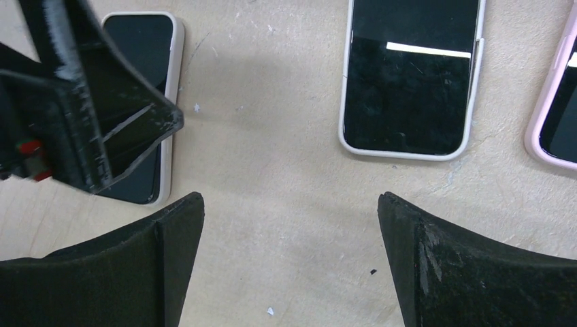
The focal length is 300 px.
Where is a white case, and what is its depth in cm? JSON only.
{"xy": [411, 75], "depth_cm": 17.4}
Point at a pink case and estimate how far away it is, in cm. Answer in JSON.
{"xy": [543, 104], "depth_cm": 15.8}
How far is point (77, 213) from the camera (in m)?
0.271
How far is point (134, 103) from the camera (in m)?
0.160
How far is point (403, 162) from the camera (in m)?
0.189
